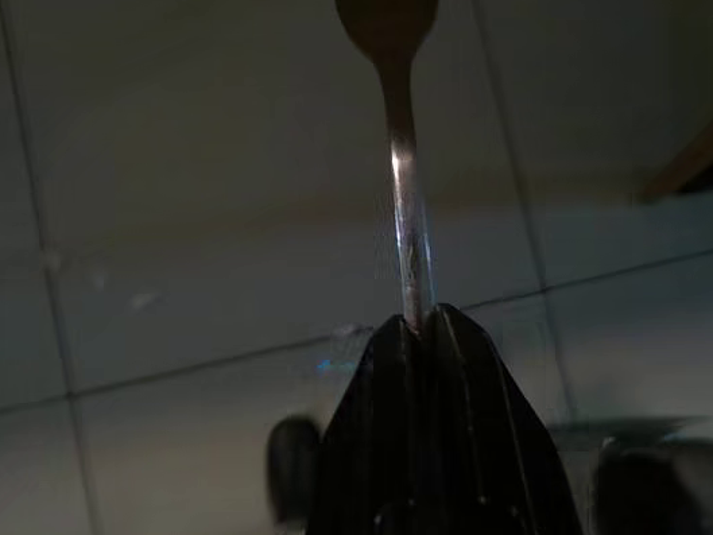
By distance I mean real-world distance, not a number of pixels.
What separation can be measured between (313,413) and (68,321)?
28.9 centimetres

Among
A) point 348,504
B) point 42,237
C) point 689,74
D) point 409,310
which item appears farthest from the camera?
point 689,74

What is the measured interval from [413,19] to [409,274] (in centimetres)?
5.5

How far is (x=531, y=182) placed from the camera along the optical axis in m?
0.714

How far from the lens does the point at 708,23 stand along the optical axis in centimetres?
81.4

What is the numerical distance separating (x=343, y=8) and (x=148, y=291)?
22.20 inches

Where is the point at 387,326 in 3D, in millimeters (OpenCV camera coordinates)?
(6, 11, 98)

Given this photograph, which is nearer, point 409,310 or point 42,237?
point 409,310

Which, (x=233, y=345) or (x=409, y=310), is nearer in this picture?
(x=409, y=310)

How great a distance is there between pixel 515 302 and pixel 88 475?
0.518m

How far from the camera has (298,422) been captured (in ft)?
2.068

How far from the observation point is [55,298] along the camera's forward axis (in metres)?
0.618

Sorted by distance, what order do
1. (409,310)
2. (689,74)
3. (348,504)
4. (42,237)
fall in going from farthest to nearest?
1. (689,74)
2. (42,237)
3. (409,310)
4. (348,504)

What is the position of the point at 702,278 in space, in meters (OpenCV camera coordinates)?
(0.496, 0.016, 0.764)

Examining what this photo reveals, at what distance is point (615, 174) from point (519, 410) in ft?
2.558

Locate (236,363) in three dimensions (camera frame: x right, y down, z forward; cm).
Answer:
(-13.5, 10.8, 63.1)

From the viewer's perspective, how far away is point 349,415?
0.080 metres

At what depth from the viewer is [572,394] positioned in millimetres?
671

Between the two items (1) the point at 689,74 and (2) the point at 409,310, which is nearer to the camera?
(2) the point at 409,310

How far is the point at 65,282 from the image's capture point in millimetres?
621

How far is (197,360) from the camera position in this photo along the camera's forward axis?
626 millimetres

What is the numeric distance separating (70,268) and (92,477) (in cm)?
22.7

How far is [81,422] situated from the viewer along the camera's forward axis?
23.79 inches
